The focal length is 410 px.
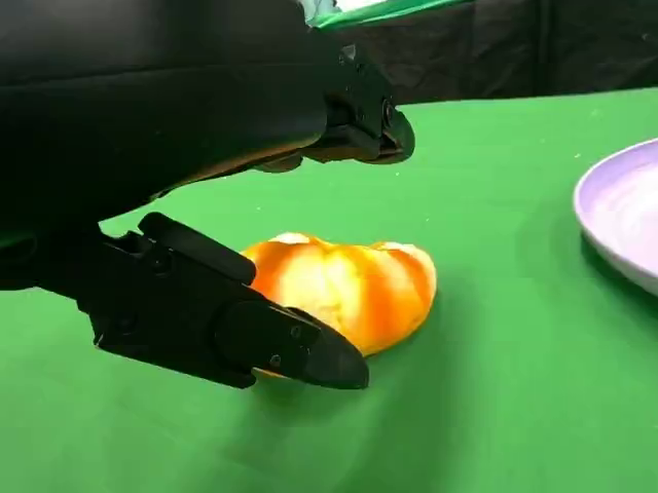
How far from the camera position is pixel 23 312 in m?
0.321

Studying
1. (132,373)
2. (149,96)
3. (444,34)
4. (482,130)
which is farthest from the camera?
(444,34)

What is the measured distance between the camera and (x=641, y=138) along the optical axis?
0.330 meters

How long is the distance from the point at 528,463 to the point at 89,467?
7.14 inches

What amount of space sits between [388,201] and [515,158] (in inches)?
4.75

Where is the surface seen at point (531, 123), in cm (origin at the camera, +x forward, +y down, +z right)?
(41.8, -13.0, 20.4)

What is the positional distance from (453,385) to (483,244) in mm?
110

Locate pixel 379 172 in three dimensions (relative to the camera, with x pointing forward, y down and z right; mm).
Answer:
(401, -75, 45)

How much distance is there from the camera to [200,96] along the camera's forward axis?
0.215 ft

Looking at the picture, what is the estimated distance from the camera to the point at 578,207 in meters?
0.213

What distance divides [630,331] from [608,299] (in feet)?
0.071

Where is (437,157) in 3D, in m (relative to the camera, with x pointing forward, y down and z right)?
(0.397, -0.089, 0.101)

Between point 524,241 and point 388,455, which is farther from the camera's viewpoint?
point 524,241

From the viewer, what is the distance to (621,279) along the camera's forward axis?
0.198 metres

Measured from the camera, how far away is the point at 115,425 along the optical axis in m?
0.195

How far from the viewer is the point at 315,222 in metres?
0.336

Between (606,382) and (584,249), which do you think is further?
(584,249)

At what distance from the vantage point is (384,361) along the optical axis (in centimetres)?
19.1

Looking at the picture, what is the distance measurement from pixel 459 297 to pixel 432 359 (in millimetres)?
46

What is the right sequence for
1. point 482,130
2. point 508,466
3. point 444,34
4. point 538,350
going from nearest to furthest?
1. point 508,466
2. point 538,350
3. point 482,130
4. point 444,34

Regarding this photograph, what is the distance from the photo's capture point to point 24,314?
318 millimetres

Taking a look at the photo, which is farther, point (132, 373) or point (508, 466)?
point (132, 373)

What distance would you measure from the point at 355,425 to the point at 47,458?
147 millimetres
